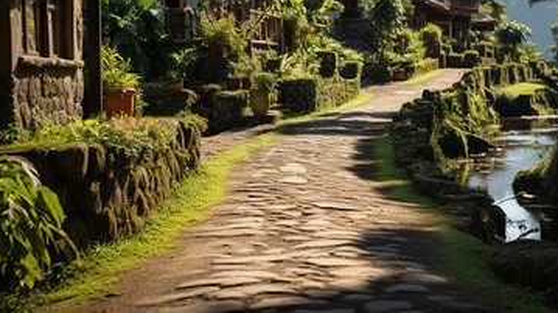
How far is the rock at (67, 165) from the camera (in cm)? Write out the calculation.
Edge pixels: (50, 155), (89, 155)
True size ≈ 29.5 cm
Size in the image = 89 - 50 = 39 px
Focal length ≈ 660 px
Distance = focal length × true size / size in the image = 660 × 29.5 / 39 = 499.2 cm
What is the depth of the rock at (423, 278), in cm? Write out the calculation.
Edge pixels: (399, 278), (447, 281)
True size ≈ 33.3 cm
Size in the image = √((447 - 399)² + (281 - 278)²) = 48 px
Distance = focal length × true size / size in the image = 660 × 33.3 / 48 = 457.9 cm
